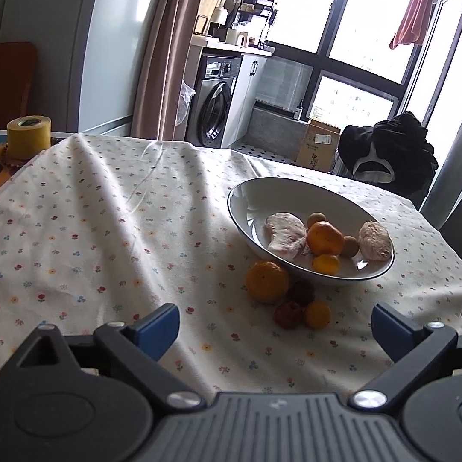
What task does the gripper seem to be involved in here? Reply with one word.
Sorting

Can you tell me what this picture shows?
A gripper faces a table with a flowered cloth, where a wide bowl holds several fruit-like items and a few more sit on the cloth beside it, with a washing machine and windows in the background.

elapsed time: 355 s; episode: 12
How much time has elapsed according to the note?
The elapsed time is 355 s.

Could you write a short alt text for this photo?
A gripper in front of a bowl and loose fruit on a flowered tablecloth.

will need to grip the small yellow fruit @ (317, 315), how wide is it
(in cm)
2.5cm

